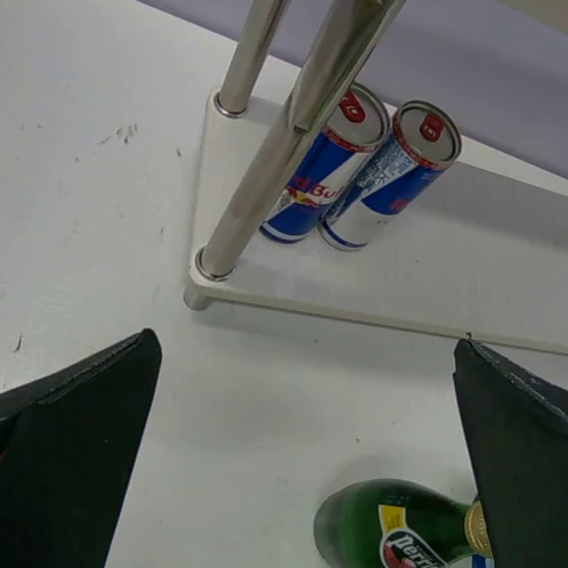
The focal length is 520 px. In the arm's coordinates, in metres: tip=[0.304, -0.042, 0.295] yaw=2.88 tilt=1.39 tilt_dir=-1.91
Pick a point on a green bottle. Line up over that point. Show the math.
Green bottle: at (394, 530)
Where the gripper would land: (152, 475)
Error right in the image ≈ 0.137 m
Error up in the image ≈ -0.035 m
Image right, in the arm's axes = (cos(yaw), sin(yaw)) = (cos(2.88), sin(2.88)) = (-0.966, 0.259)
Image up, in the arm's axes = (-sin(yaw), cos(yaw)) = (-0.259, -0.966)
Move = error right × image right + error up × image up = 0.137 × (-0.966, 0.259) + (-0.035) × (-0.259, -0.966) = (-0.123, 0.069) m
Goal = tip + move = (0.304, -0.042) + (-0.123, 0.069) = (0.181, 0.027) m
Length of the move = √((-0.123)² + 0.069²) = 0.141 m
Lined up before the move (within 0.02 m)? 0.141 ≥ 0.02, so no
